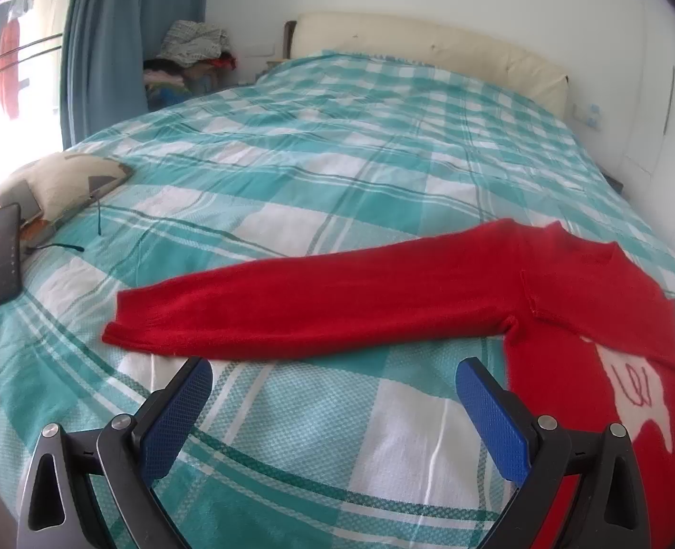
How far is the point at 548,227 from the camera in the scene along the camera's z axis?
0.33 meters

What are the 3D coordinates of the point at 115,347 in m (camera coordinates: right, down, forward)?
(-0.162, 0.054, 0.164)

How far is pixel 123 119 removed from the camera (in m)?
1.16

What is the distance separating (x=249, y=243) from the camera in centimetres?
26.8

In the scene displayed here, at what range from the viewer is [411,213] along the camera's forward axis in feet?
1.05

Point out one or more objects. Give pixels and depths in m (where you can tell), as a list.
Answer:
- dark phone (1, 256)
- patterned cushion (58, 187)
- teal-checked bedspread (316, 159): 0.417 m

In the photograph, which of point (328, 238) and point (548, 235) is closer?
point (328, 238)

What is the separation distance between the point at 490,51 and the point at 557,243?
1.46m

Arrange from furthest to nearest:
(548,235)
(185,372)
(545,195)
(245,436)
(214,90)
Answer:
(214,90), (545,195), (548,235), (245,436), (185,372)

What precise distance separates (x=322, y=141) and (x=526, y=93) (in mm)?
1403

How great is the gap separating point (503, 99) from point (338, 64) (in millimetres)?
844

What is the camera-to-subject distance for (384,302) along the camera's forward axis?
0.22 metres

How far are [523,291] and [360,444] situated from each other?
20.8 centimetres

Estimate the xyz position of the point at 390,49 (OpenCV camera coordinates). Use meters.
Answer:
(0.285, -1.185, 1.191)

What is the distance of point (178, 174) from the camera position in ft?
1.25

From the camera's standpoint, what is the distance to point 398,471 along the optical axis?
12.9cm

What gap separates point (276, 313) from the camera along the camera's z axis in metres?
0.21

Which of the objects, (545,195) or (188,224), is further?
(545,195)
